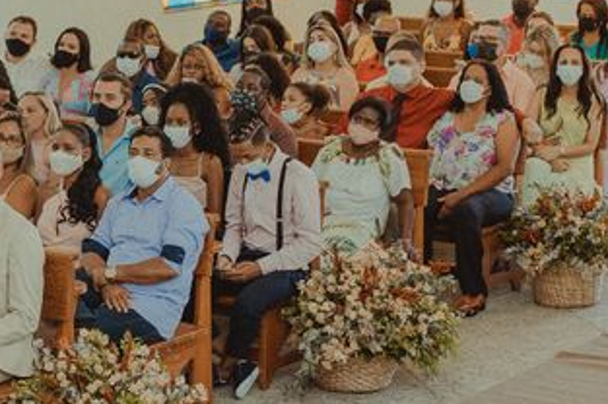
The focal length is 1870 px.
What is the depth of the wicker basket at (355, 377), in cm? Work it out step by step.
Edges: (314, 374), (395, 376)
Actual size ≈ 35.0 cm
Apparent size = sqrt((395 - 314)^2 + (376 - 374)^2) = 81 px
Distance from the camera = focal length * actual size / apparent size = 1870 * 35.0 / 81 = 808.0 cm
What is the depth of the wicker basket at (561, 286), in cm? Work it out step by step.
Edges: (530, 285), (599, 288)
Actual size ≈ 34.6 cm
Apparent size = sqrt((599 - 530)^2 + (288 - 285)^2) = 69 px
Distance from the camera = focal length * actual size / apparent size = 1870 * 34.6 / 69 = 937.7 cm
